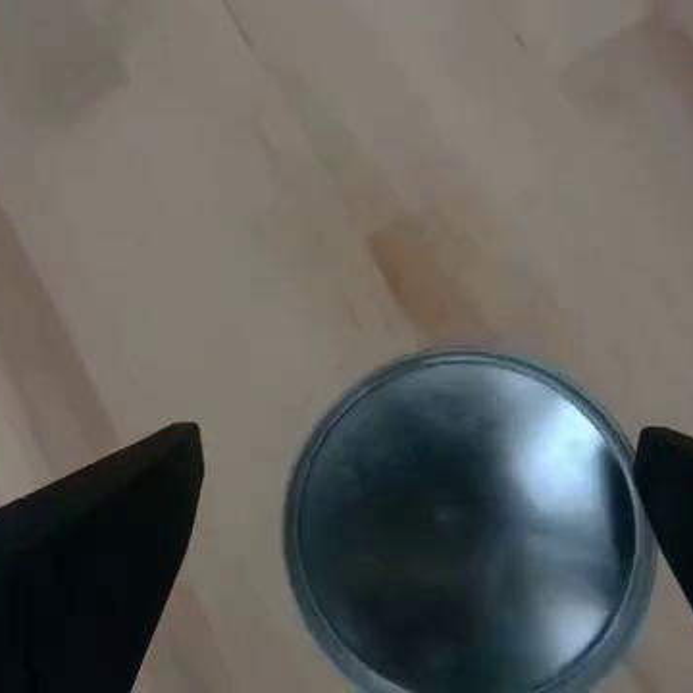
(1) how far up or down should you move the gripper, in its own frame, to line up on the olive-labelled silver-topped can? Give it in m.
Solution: 0.011 m down relative to the gripper axis.
